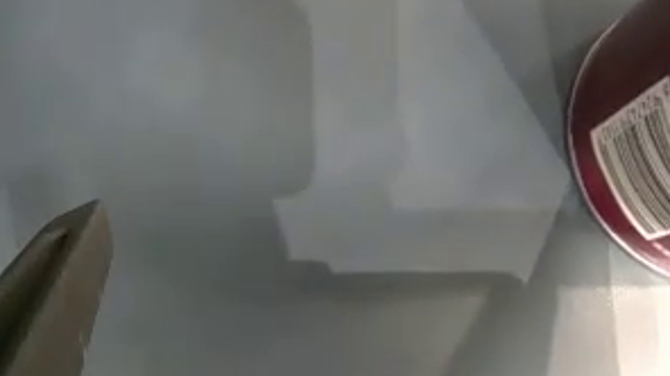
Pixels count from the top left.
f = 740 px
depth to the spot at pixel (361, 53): 17 centimeters.
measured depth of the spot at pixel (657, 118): 13 centimeters.
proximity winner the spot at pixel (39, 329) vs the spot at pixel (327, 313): The spot at pixel (39, 329).
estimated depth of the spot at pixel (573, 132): 16 centimeters.
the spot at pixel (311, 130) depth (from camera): 17 centimeters.
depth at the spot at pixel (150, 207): 16 centimeters.
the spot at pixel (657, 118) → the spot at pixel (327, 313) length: 8 centimeters.
